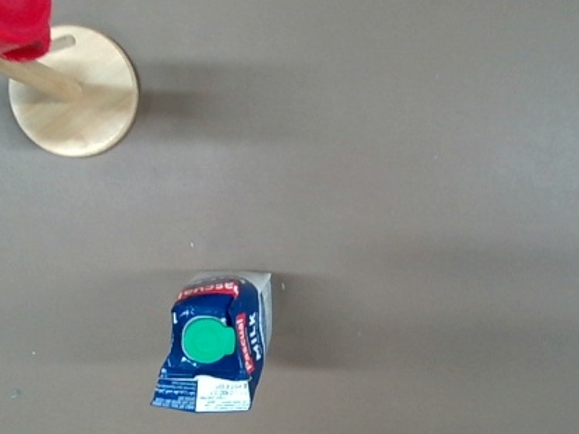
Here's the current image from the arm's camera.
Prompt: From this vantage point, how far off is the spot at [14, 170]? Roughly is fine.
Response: 558 millimetres

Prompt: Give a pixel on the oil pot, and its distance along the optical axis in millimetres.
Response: not found

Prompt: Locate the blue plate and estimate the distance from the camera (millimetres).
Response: not found

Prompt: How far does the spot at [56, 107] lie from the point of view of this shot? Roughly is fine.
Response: 544 millimetres

